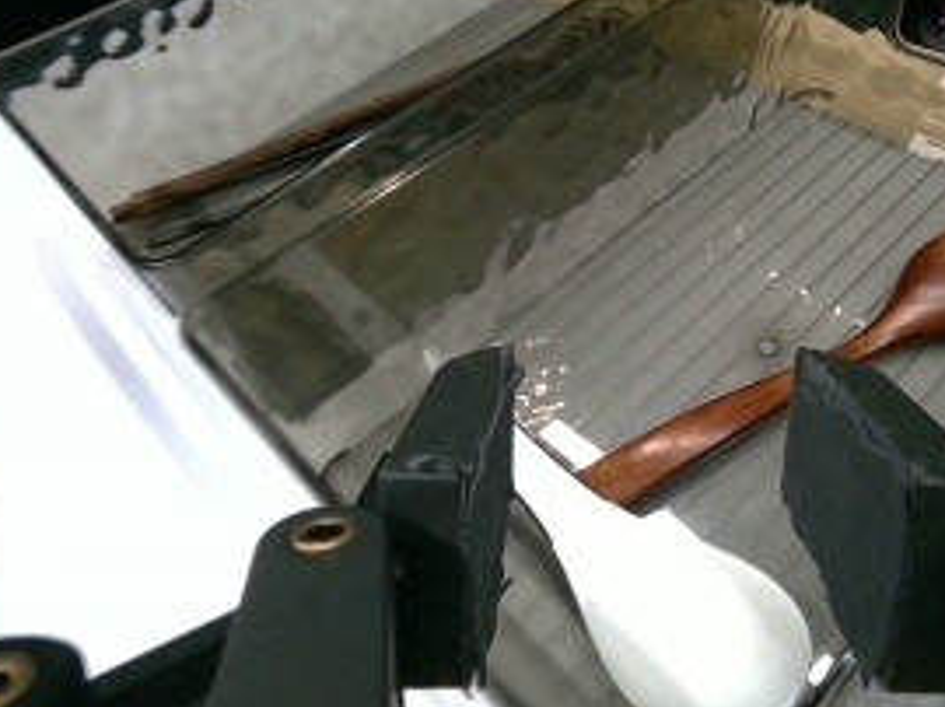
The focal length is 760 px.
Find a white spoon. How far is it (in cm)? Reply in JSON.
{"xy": [659, 603], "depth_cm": 17.4}
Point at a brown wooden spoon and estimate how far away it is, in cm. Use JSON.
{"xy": [883, 327], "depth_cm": 22.9}
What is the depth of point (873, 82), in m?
0.294
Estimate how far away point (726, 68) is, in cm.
28.3
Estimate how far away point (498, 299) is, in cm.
26.0
